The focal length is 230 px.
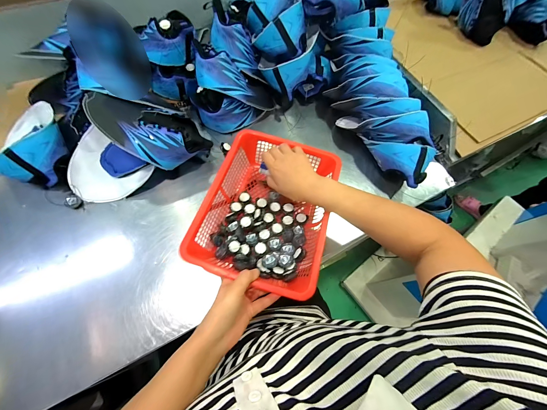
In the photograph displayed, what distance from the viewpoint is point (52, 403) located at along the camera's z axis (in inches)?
13.82

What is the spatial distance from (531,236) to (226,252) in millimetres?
733

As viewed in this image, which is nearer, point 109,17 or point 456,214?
point 109,17

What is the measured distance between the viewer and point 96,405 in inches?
27.23

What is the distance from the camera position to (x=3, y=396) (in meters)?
0.358

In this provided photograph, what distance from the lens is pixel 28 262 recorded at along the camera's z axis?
1.429 ft

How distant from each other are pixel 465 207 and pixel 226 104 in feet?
4.991

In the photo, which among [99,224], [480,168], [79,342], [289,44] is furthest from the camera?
[480,168]

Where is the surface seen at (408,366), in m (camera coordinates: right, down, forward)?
(0.114, 0.137, 0.199)

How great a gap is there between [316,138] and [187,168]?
33.6cm

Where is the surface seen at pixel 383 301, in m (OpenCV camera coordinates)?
(0.526, 0.460, 1.117)

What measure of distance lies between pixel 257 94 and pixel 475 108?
2.884 ft

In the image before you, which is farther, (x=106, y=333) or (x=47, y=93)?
(x=47, y=93)

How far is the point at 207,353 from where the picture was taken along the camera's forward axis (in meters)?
0.294

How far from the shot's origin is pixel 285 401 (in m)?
0.213

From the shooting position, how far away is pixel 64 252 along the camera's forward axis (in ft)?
1.459

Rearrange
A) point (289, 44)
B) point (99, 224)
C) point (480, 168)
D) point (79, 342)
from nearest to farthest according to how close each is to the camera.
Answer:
1. point (79, 342)
2. point (99, 224)
3. point (289, 44)
4. point (480, 168)

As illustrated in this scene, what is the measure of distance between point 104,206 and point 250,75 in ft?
1.467

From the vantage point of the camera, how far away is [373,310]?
110.7 centimetres

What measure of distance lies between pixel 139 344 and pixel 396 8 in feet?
4.270

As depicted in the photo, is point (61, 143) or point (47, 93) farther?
point (47, 93)

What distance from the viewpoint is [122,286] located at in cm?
42.9

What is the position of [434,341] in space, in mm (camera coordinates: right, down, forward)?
(153, 130, 223)
